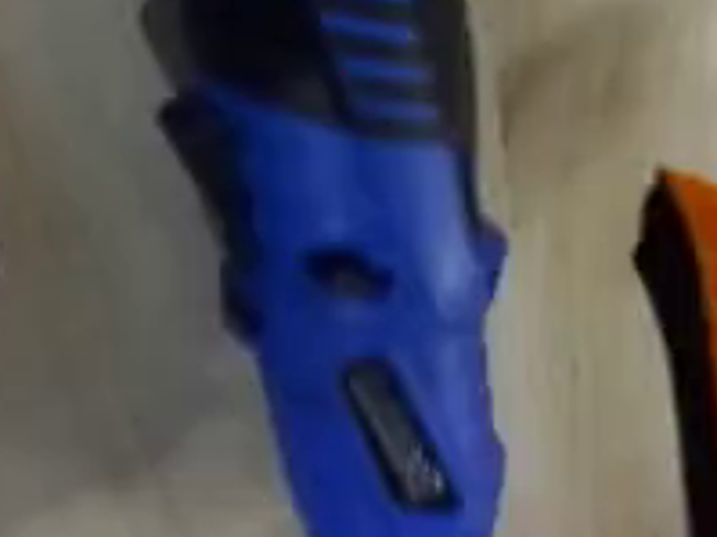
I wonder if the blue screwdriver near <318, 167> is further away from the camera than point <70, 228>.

nope

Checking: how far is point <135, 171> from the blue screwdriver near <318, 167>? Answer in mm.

50 millimetres

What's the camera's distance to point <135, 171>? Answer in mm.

254 millimetres

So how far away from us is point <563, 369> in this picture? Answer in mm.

331 millimetres

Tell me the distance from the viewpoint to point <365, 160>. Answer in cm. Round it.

22 centimetres

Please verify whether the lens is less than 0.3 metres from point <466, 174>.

yep

